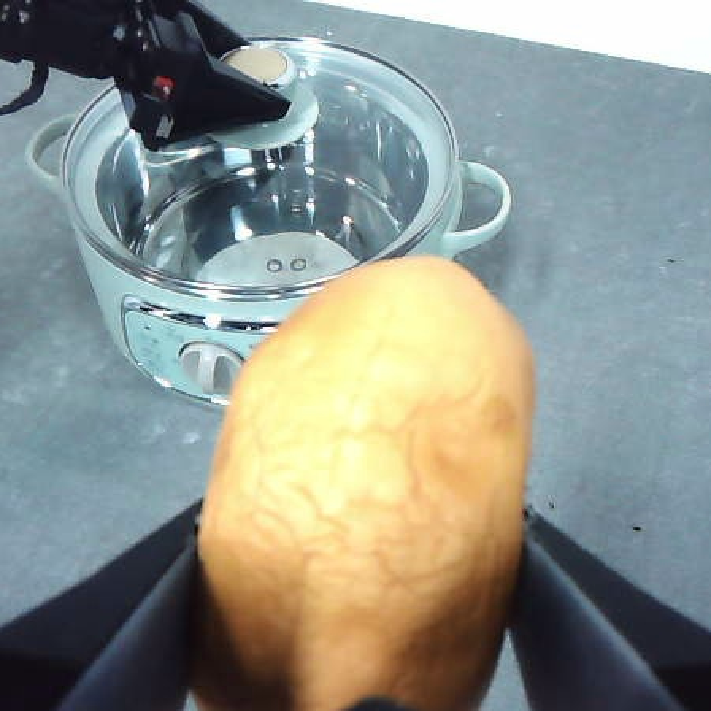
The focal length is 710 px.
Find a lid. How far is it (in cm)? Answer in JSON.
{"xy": [235, 215], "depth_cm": 55.2}
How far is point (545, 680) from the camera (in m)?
0.107
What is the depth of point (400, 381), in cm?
9.6
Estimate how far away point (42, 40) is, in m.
0.359
